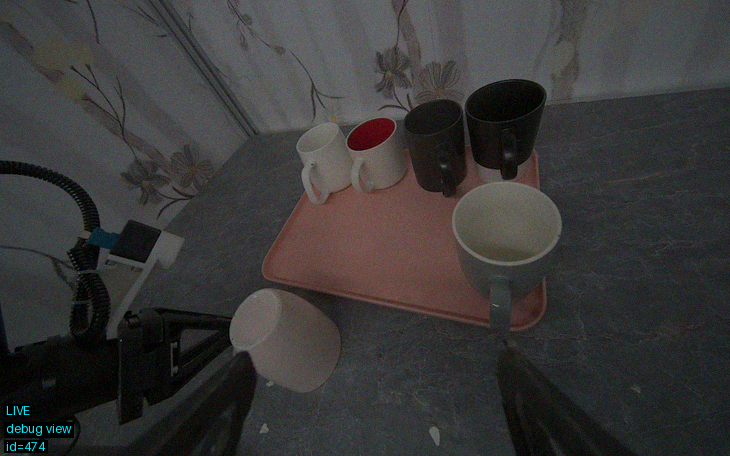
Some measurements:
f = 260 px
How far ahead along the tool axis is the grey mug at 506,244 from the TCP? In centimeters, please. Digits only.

16.2

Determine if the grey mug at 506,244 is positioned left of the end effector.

No.

